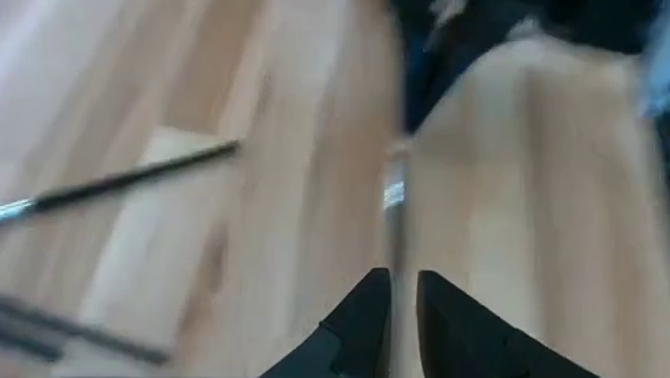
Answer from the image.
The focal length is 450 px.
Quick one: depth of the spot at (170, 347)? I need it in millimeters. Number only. 200
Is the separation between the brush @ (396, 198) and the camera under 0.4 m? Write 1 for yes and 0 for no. 1
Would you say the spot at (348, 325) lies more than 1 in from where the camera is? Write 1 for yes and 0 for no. 1
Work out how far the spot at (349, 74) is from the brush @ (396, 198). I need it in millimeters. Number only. 93
